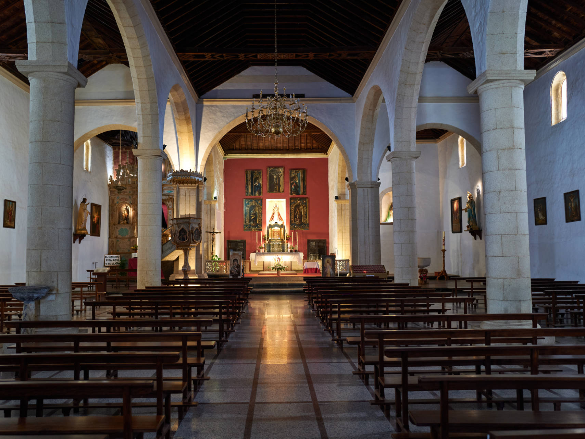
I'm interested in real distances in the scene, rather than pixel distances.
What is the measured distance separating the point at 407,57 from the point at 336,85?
7.19 metres

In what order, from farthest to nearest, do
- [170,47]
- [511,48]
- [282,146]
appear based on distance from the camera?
[282,146] > [170,47] > [511,48]

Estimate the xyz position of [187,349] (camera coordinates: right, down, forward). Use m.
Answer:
(-0.96, 1.18, 4.53)

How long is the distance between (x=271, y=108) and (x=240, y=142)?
1451cm

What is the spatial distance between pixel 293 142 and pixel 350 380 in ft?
72.6

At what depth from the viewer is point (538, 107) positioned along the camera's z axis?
14.4 meters

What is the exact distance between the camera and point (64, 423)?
2.52 metres

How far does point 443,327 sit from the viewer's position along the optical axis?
678 centimetres

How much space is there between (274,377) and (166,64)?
10.3m

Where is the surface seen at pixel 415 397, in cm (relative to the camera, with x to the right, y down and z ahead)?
(106, 154, 434)

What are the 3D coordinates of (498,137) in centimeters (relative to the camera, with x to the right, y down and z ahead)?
(262, -104, 640)

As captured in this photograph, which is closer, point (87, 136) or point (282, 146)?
point (87, 136)

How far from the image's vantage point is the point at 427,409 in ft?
12.8

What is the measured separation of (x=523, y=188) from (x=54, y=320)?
18.9 ft

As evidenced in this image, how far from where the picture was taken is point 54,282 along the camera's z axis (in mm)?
6157

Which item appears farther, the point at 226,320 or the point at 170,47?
the point at 170,47

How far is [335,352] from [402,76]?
7.56 metres

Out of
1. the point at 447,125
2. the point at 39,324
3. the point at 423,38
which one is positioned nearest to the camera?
the point at 39,324

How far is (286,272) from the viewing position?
22827mm

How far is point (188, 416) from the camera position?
3.93m

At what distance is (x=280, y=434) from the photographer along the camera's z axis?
354cm

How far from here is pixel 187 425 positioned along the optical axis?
12.2 ft

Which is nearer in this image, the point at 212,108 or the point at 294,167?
the point at 212,108
